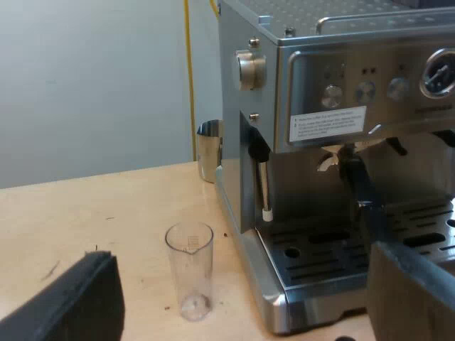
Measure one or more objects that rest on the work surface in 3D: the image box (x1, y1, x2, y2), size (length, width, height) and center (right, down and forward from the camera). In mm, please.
clear plastic measuring cup: [165, 222, 213, 321], [49, 49, 113], [-38, 118, 484] mm

